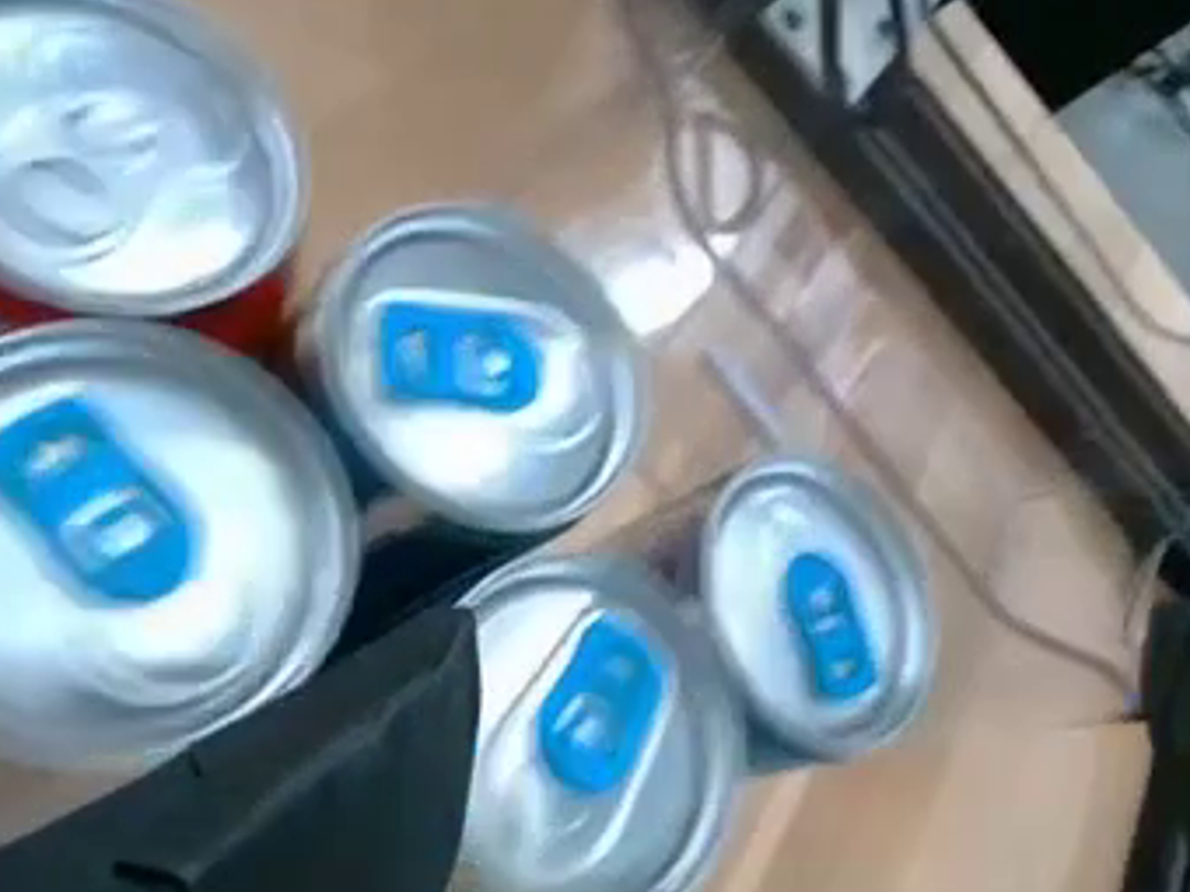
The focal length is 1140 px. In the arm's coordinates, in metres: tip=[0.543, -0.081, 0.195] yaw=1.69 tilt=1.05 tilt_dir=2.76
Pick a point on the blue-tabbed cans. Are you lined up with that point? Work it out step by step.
Blue-tabbed cans: at (600, 711)
Spot straight below the gripper: (500, 787)
Offset right in the picture: about 0.014 m
Offset up in the picture: about 0.012 m
Picture right, in the arm's axes = (cos(yaw), sin(yaw)) = (cos(1.69), sin(1.69)) = (-0.119, 0.993)
Picture up, in the arm's axes = (-sin(yaw), cos(yaw)) = (-0.993, -0.119)
Move = offset right * picture right + offset up * picture up = 0.014 * (-0.119, 0.993) + 0.012 * (-0.993, -0.119) = (-0.014, 0.012) m
Target = tip + move = (0.543, -0.081) + (-0.014, 0.012) = (0.529, -0.069) m
Distance to move = sqrt((-0.014)^2 + 0.012^2) = 0.018 m
Lined up (within 0.02 m)? 0.018 < 0.02, so yes
